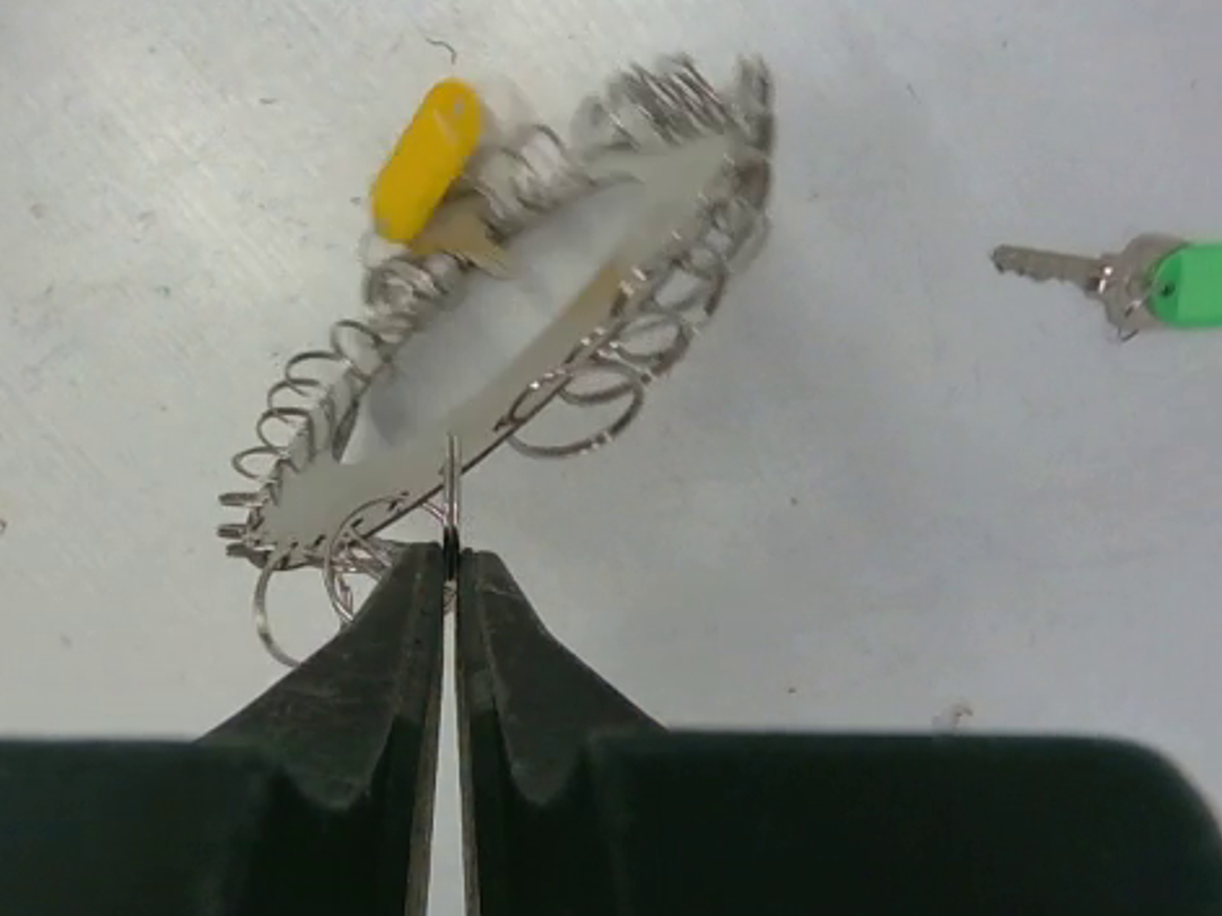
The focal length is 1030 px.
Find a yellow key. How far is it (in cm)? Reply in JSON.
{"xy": [437, 146], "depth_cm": 26.4}
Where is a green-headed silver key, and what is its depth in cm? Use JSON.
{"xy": [1163, 278], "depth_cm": 26.7}
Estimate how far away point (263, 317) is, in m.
0.304
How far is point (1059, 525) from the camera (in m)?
0.295
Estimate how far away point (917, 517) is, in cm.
29.9
